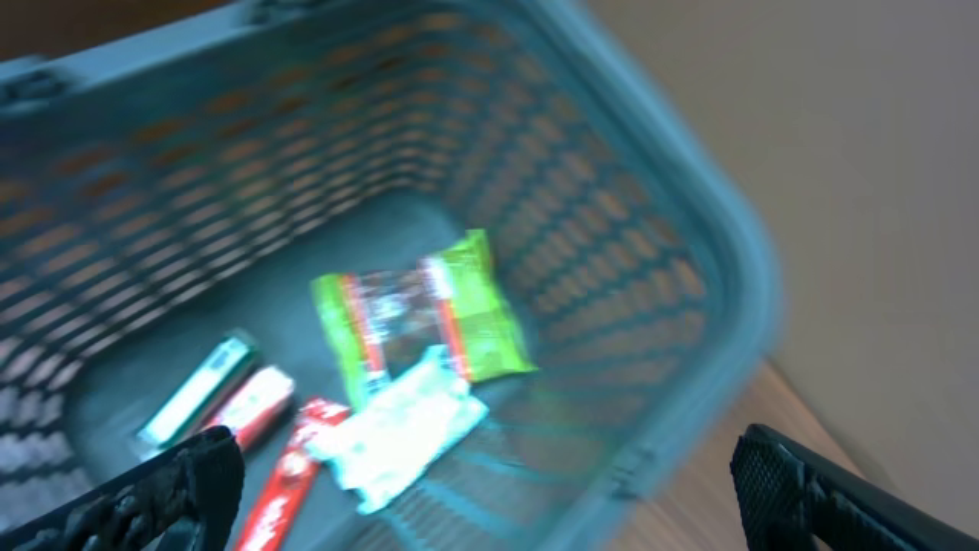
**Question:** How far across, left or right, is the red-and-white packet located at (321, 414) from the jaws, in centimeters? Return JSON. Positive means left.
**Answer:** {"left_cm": 14.0}

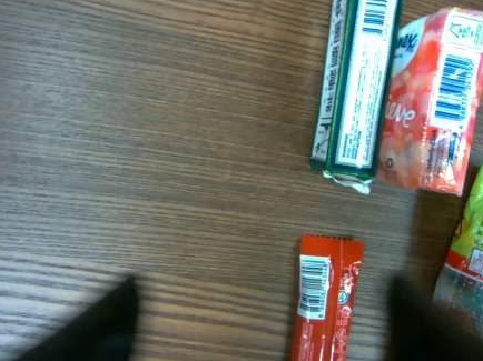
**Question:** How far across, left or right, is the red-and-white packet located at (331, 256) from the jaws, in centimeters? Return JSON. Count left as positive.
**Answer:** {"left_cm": -3.5}

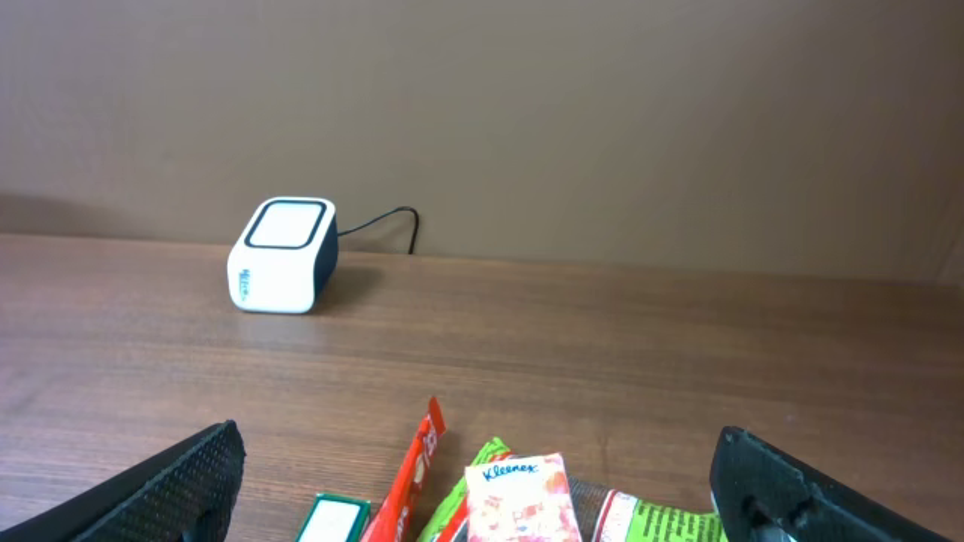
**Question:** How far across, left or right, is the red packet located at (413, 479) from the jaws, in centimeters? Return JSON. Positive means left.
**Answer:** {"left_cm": 3.9}

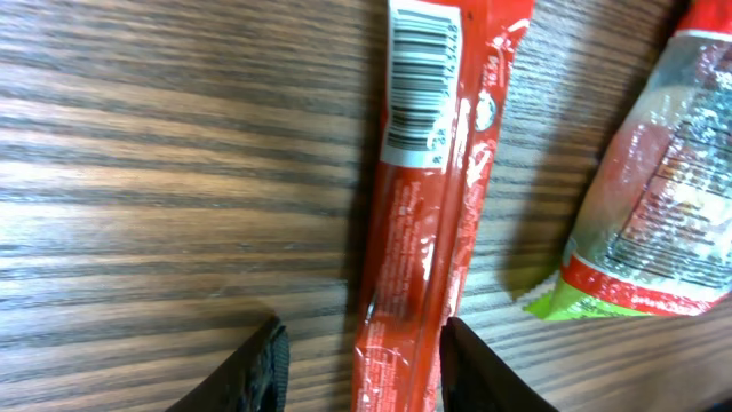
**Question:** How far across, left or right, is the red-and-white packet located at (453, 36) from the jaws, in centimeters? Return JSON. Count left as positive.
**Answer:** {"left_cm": -1.8}

